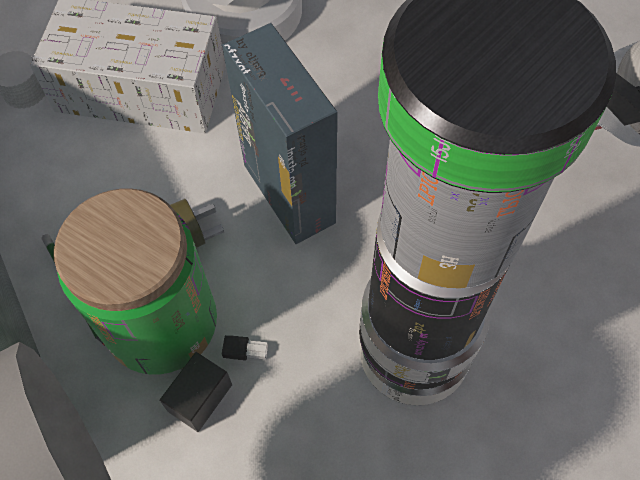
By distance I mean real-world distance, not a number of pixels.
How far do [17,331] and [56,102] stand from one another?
0.23m

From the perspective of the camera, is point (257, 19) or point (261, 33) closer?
point (261, 33)

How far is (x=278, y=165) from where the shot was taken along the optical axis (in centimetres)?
56.6

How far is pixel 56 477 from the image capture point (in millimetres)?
277

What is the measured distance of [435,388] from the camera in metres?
0.56

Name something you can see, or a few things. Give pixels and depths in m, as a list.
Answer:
- jar (136, 279): 0.481 m
- can (494, 88): 0.273 m

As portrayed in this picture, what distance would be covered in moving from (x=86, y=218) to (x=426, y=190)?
265 millimetres

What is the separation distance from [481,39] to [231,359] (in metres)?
0.38

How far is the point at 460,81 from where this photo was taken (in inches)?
10.79

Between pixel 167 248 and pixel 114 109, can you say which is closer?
pixel 167 248

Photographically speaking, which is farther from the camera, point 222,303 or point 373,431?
point 222,303

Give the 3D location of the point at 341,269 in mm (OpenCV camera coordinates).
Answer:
(18, 24, 638)

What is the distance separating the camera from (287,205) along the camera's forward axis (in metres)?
0.60

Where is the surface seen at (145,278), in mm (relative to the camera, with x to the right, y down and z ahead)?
(-108, 24, 482)

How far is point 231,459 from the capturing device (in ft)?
1.87

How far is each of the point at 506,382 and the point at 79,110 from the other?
17.28 inches

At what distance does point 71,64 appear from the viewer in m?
0.65

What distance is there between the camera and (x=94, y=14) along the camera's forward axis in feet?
2.22
